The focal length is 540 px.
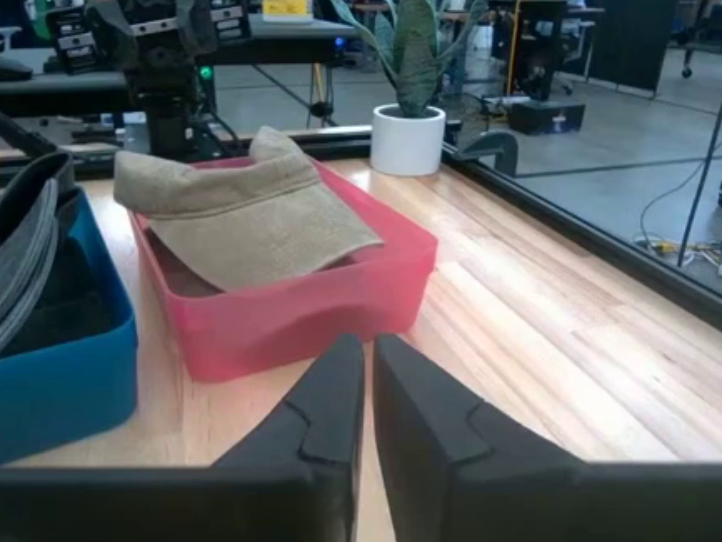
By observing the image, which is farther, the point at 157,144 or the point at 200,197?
the point at 157,144

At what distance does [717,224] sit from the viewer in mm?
2716

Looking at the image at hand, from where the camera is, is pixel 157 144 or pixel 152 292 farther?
pixel 157 144

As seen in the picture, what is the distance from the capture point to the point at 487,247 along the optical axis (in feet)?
1.768

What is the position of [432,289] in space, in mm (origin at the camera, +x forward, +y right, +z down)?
(461, 59, 15)

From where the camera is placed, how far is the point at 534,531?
4.8 centimetres

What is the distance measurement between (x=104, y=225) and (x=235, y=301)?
30.4 centimetres

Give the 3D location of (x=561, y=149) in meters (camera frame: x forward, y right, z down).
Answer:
(3.636, 1.305, -0.801)

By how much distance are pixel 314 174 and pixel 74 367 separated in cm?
22.4

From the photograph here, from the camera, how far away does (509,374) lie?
0.371 metres

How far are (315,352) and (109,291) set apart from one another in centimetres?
15.0

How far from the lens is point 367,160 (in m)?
0.773

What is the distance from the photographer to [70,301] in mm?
348

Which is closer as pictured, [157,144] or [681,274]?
[681,274]

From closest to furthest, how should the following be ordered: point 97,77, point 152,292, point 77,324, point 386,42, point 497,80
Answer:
point 77,324 → point 152,292 → point 386,42 → point 97,77 → point 497,80

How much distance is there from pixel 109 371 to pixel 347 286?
15.0 centimetres

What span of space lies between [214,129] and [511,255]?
0.466 m

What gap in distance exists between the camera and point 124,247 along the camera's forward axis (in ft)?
1.653

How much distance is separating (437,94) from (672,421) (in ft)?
1.635

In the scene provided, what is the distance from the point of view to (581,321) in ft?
1.425

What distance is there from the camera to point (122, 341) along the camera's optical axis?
28.1 centimetres

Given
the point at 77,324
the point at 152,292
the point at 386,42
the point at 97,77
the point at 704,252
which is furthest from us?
the point at 704,252

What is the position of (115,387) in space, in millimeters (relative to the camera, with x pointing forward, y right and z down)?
(292, -137, 65)
